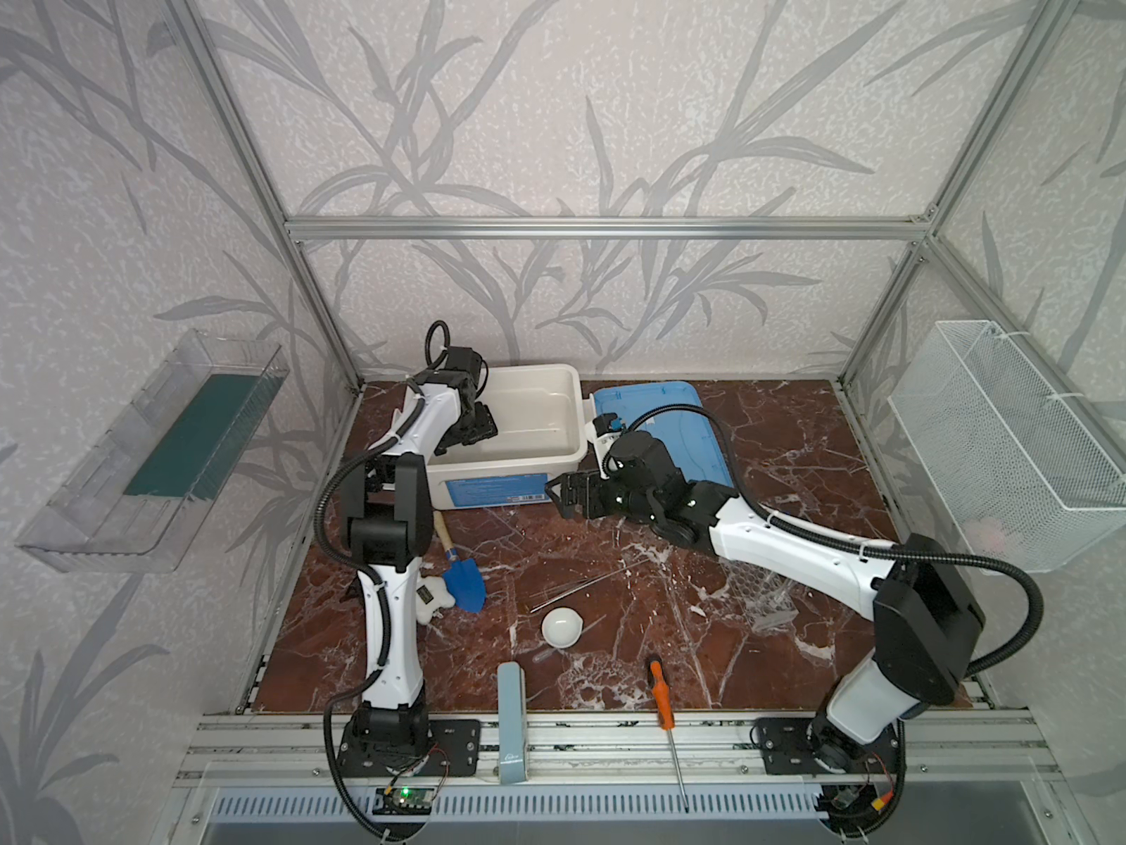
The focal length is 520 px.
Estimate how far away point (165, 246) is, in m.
0.717
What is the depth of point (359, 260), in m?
1.036
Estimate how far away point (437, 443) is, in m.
0.711
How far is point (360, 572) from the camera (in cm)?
61.2
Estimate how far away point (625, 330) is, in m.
1.184
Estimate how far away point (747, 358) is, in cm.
124.7
